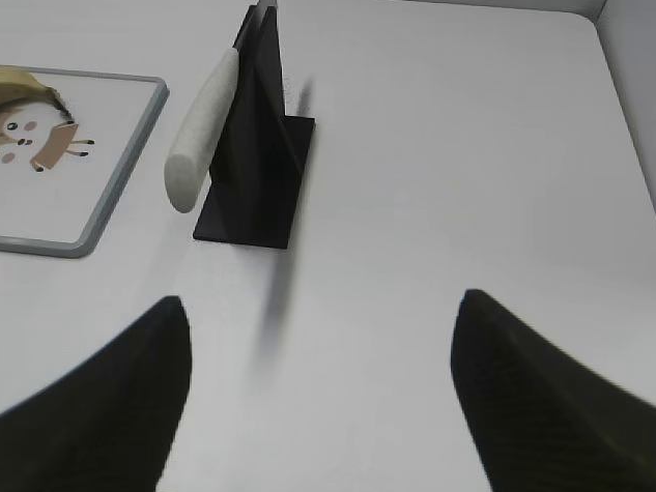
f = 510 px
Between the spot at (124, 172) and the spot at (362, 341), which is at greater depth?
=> Looking at the spot at (124, 172) and the spot at (362, 341), the one further back is the spot at (124, 172).
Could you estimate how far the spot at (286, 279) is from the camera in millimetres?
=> The camera is separated from the spot at (286, 279) by 394 mm.
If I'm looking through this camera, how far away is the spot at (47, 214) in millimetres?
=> The spot at (47, 214) is at a depth of 422 mm.
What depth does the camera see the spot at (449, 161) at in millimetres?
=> The distance from the camera to the spot at (449, 161) is 466 mm.
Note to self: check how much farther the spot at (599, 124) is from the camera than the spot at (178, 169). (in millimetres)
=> Depth-wise, the spot at (599, 124) exceeds the spot at (178, 169) by 228 mm.
